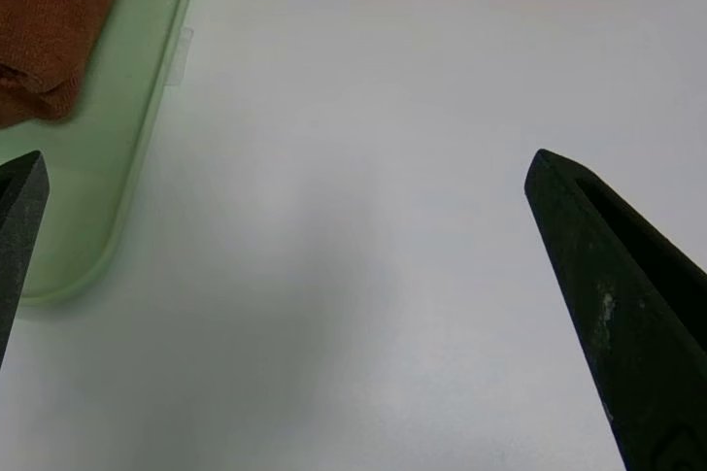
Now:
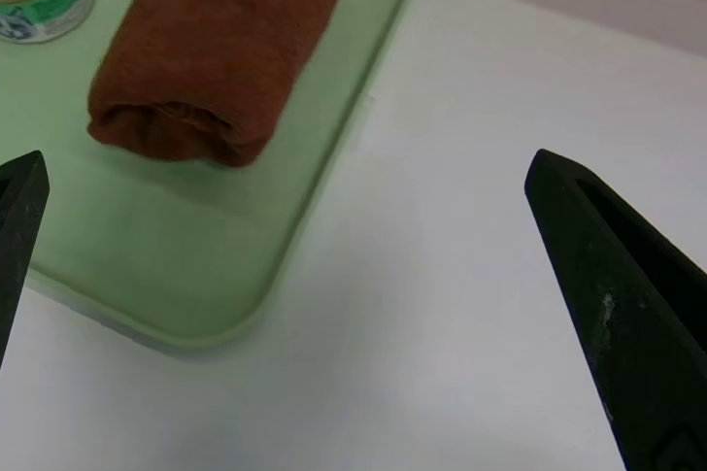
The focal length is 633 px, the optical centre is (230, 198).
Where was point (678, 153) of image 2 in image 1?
[483, 25]
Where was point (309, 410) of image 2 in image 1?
[174, 338]
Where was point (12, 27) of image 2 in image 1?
out of view
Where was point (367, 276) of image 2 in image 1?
[211, 199]
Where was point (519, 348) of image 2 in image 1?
[363, 235]
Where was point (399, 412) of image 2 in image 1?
[261, 320]
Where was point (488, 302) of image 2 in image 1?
[328, 199]
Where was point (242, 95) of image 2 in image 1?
[30, 42]
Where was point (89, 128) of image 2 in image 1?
out of view
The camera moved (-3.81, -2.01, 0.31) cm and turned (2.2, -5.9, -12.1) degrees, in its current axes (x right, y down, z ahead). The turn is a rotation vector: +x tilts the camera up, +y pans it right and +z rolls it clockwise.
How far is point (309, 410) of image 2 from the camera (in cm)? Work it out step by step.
Same point in image 1: (174, 338)
Lens distortion: small
With the camera's turn undone = (174, 338) rotated by (-2.2, 5.9, 12.1) degrees = (208, 355)
Shift in x = 208 - 309 = -101 px
Pixels from centre = 208 - 230 = -22 px
Depth = (focal length * move right - pixels from centre * move ahead) / shift = (633 * (-3.81) - (-22) * 0.31) / (-101) = (-2411.73 - (-6.82)) / (-101) = -2404.91 / (-101) = 23.8 cm
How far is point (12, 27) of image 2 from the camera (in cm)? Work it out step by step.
Same point in image 1: out of view, so can't triangulate
Depth by eye: about 29.5 cm
